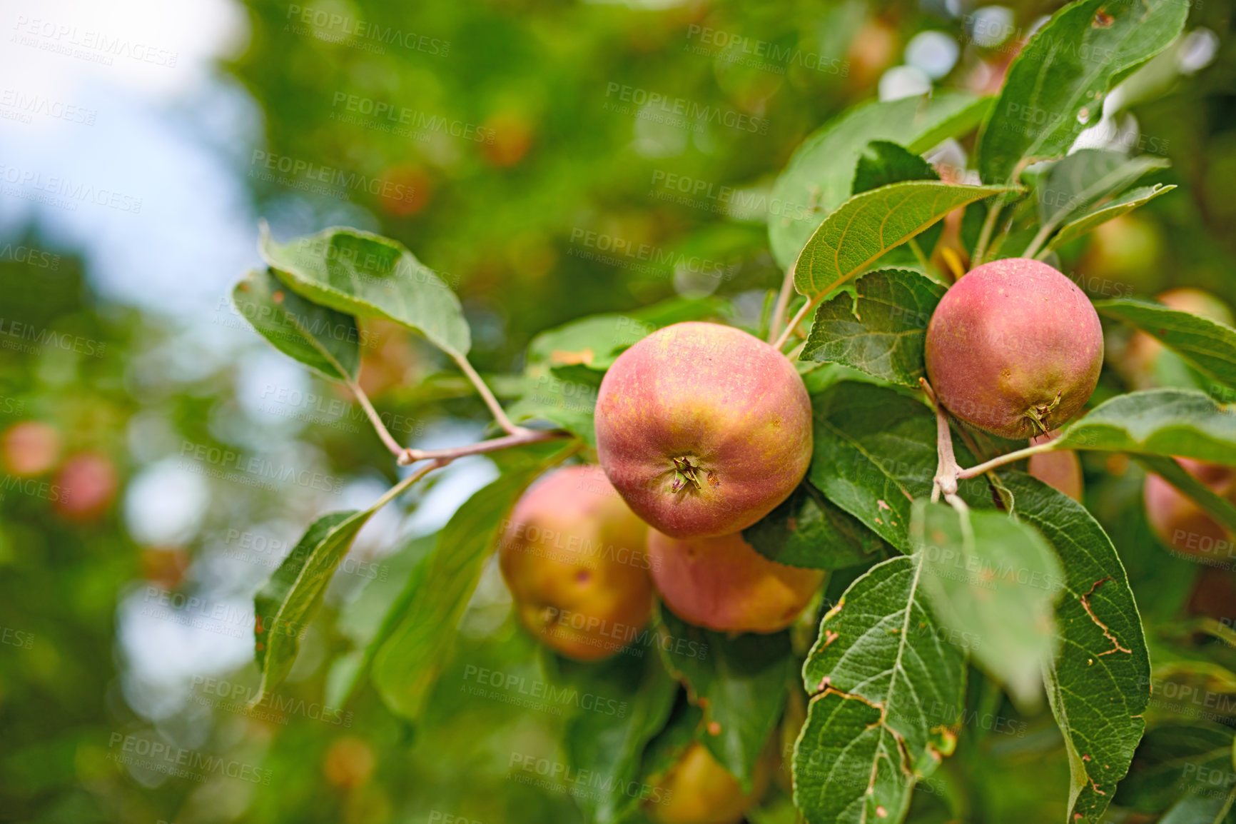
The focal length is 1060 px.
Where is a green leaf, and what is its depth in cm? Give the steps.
Position in the image: (450, 585)
Edge pixels: (386, 702), (541, 444)
Apparent size = sqrt((541 - 386)^2 + (702 - 444)^2) = 301 px
Physical size ≈ 9.0 cm
Depth = focal length * physical size / apparent size = 1060 * 9.0 / 301 = 31.7 cm
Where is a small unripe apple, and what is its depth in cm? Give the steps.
Position in the image: (702, 428)
Edge pixels: (601, 388), (806, 468)
Apparent size = sqrt((806 - 601)^2 + (468 - 388)^2) = 220 px
Physical size ≈ 4.7 cm
Depth = focal length * physical size / apparent size = 1060 * 4.7 / 220 = 22.6 cm
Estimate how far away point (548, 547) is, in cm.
31.7
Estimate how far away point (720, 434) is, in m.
0.221
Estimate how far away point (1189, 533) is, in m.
0.325
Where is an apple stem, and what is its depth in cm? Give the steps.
Position in the image: (481, 445)
Edge pixels: (399, 459), (569, 432)
Apparent size = sqrt((569 - 399)^2 + (459 - 432)^2) = 172 px
Physical size ≈ 4.4 cm
Depth = focal length * physical size / apparent size = 1060 * 4.4 / 172 = 27.1 cm
